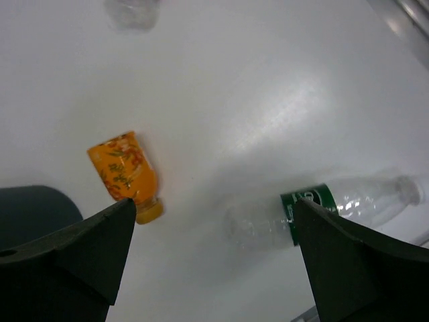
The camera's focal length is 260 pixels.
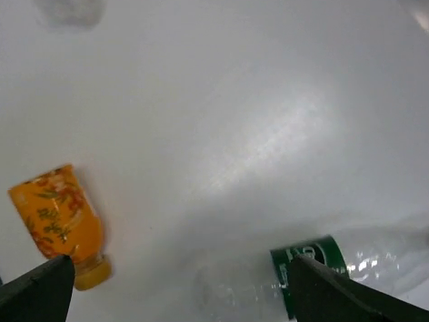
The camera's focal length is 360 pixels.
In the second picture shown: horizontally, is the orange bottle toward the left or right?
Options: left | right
left
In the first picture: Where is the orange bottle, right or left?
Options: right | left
left
